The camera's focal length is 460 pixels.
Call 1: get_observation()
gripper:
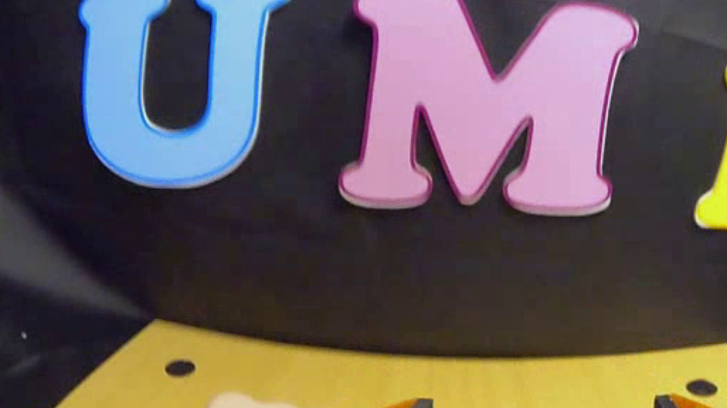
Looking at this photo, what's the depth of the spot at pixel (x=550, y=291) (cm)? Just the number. 62.1
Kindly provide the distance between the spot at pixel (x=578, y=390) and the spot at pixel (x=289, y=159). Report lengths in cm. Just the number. 57.7
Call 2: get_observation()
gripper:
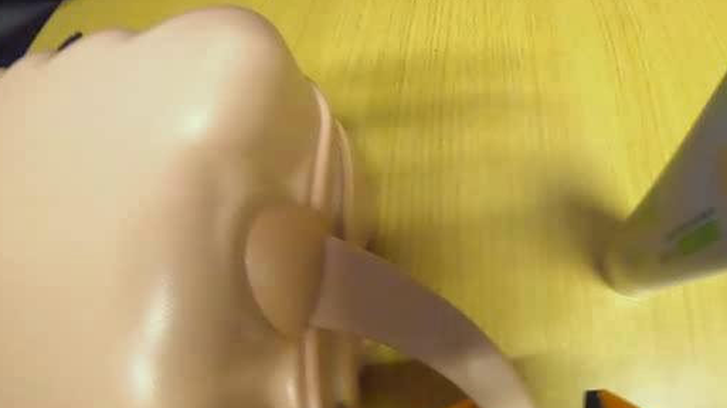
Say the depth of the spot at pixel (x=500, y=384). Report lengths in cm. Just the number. 11.5
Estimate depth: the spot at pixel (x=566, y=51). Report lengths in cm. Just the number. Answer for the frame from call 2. 24.6
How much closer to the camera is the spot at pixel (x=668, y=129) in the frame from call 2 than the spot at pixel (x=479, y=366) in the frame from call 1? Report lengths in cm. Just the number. 49.5
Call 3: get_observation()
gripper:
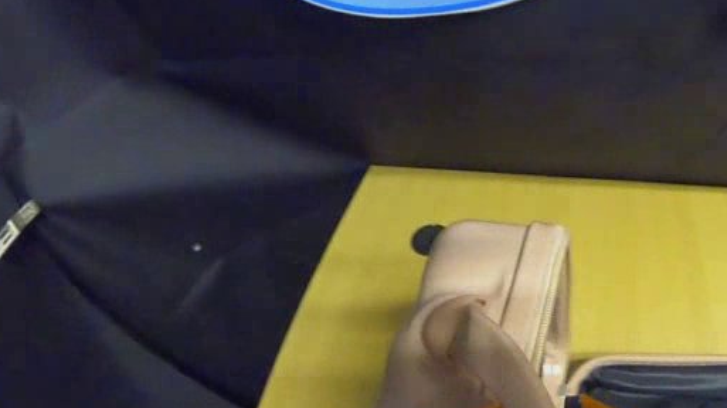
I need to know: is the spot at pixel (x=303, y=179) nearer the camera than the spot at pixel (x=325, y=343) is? Nope.
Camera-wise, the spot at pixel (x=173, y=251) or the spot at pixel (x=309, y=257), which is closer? spot at pixel (x=173, y=251)
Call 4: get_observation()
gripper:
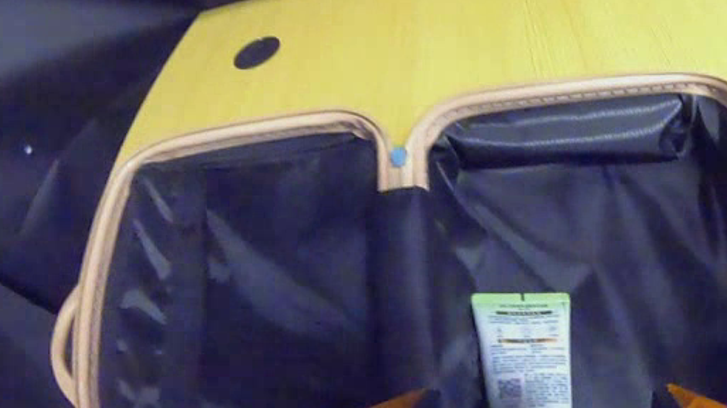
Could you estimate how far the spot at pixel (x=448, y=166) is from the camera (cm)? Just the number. 29.4
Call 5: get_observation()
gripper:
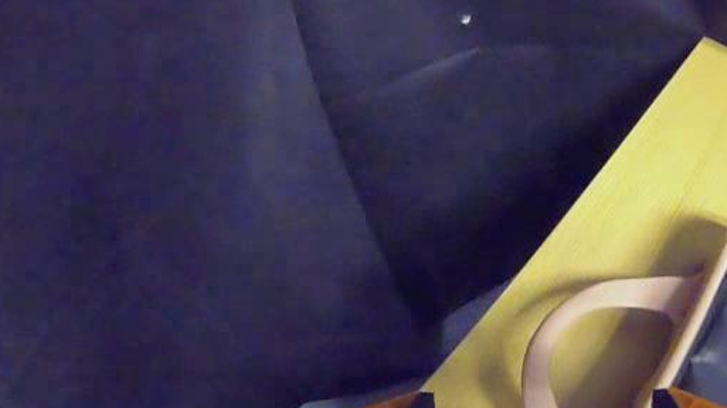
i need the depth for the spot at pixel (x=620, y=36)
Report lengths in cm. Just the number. 43.1
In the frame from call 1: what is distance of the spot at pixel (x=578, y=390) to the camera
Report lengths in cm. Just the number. 59.4
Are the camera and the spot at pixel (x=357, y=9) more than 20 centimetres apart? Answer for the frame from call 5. Yep.
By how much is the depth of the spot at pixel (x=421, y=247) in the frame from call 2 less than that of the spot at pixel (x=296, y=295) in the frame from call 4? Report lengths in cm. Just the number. 4.5
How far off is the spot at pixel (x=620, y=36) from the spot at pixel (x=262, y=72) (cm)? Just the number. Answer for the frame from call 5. 39.5
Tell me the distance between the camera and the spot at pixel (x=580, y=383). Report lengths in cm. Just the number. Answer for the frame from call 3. 34.9
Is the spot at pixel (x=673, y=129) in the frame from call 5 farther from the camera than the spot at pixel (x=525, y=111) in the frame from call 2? Yep.
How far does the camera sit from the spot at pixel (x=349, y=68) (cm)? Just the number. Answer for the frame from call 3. 47.3
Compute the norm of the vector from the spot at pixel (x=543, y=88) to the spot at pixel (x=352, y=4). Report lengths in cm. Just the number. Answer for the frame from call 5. 25.6
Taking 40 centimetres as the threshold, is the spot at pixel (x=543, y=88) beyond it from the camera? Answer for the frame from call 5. Yep.
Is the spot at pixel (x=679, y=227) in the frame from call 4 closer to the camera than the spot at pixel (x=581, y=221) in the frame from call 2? Nope.
